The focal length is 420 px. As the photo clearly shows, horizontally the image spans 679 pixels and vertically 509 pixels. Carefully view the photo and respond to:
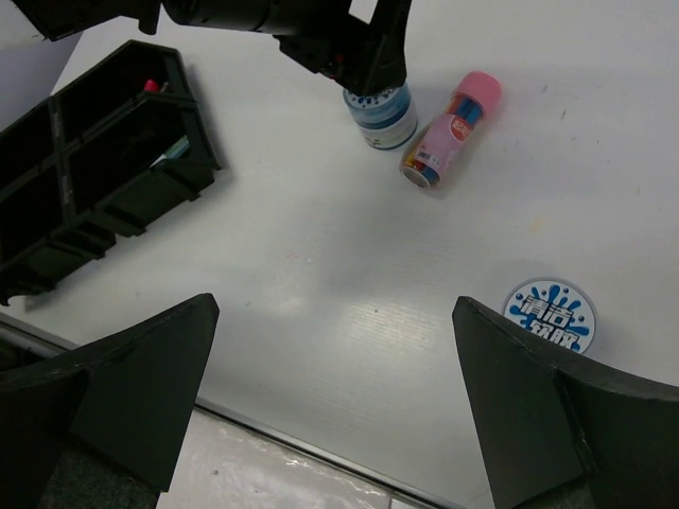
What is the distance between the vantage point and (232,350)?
1.464 ft

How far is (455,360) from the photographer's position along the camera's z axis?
36.8 cm

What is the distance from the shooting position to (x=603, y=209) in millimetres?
366

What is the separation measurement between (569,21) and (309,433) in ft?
1.633

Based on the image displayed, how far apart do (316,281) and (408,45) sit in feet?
1.003

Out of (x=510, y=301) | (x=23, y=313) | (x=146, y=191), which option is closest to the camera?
(x=510, y=301)

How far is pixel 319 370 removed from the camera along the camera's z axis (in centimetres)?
40.6

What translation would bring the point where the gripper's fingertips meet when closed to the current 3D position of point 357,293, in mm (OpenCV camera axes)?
(14, 23, 270)

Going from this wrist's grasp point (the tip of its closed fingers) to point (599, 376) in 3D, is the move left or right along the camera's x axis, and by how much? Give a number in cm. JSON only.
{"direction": "right", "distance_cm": 5.3}

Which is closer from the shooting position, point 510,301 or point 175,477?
point 510,301

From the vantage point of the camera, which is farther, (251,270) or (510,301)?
(251,270)

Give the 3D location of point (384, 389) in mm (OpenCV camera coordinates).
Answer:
(33, 127, 380)

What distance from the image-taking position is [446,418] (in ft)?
1.167

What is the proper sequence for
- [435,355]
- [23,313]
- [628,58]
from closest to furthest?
[435,355]
[628,58]
[23,313]

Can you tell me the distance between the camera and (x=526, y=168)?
402 mm

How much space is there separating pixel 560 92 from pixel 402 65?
175mm

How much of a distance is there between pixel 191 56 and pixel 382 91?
0.415m

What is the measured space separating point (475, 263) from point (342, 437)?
0.664ft

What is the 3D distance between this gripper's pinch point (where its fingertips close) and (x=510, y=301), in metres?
0.198

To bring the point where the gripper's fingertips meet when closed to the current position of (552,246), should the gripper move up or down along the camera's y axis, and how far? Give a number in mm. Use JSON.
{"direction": "up", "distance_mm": 23}

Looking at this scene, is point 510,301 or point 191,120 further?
point 191,120

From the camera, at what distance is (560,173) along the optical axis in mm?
389

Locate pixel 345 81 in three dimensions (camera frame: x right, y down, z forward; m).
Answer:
(-0.003, -0.136, 0.330)

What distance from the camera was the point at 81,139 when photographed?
20.75 inches

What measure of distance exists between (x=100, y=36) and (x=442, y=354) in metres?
0.802

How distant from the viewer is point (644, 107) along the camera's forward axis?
0.382 meters

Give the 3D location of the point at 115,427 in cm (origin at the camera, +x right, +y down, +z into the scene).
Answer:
(-4.9, 3.7, 8.7)
